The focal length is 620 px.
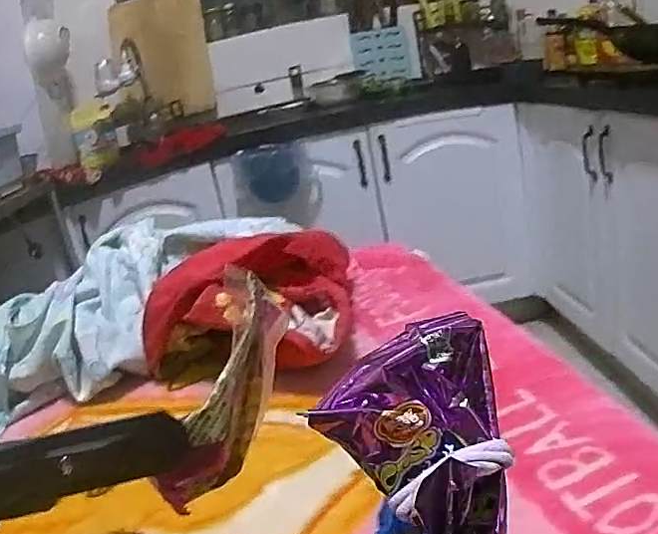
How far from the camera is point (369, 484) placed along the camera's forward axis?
15.27 inches

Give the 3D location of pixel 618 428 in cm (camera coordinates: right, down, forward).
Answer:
(20.0, 10.8, 37.9)

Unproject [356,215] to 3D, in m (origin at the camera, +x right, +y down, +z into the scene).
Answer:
(0.071, -0.138, 1.642)

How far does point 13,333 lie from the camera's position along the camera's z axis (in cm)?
63.9

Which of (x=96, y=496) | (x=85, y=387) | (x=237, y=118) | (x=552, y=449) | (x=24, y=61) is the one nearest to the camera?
(x=552, y=449)

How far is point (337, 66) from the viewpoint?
81.47 inches

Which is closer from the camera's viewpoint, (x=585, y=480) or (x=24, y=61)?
(x=585, y=480)

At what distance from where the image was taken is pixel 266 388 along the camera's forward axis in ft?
0.65

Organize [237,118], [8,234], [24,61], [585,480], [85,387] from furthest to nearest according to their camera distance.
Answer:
[237,118] > [24,61] > [8,234] > [85,387] > [585,480]

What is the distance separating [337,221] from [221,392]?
1.46 meters

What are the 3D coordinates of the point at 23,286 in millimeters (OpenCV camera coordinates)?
(-858, 13, 1568)

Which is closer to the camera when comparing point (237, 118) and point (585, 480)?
point (585, 480)

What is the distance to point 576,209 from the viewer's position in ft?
4.57

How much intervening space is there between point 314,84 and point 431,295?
1.56 metres

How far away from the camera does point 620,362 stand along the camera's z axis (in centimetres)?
130.1

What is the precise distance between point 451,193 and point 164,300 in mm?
1181

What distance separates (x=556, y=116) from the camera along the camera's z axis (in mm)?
1393

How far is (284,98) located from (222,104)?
0.706ft

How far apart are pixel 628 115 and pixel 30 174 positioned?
56.91 inches

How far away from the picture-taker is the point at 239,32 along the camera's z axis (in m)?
2.08

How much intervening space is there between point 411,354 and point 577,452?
0.28 meters

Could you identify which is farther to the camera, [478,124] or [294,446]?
[478,124]

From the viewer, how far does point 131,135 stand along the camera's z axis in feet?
6.29
